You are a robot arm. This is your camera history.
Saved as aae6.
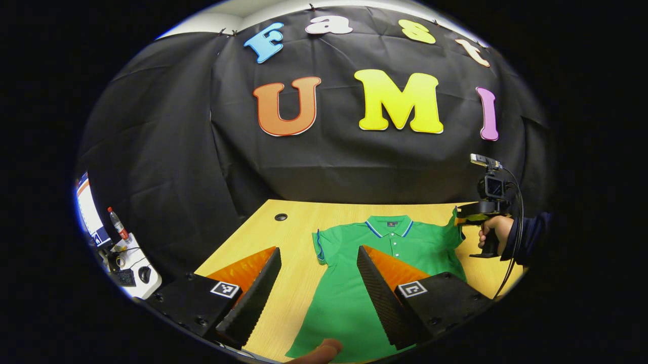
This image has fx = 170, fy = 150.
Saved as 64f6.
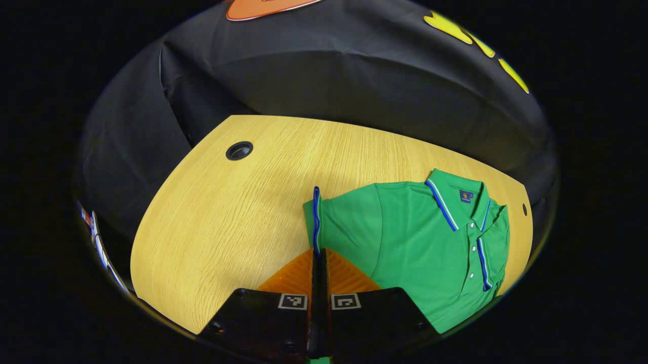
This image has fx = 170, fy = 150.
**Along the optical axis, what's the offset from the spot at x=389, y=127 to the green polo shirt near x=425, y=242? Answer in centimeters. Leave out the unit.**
-13.5

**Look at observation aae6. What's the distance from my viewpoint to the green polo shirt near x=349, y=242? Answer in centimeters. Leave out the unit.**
45.7

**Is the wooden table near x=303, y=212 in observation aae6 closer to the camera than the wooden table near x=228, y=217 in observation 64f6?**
no

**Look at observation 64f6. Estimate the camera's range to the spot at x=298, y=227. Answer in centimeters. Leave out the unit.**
18.5

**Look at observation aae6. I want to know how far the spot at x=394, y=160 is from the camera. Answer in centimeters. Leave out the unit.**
56.7

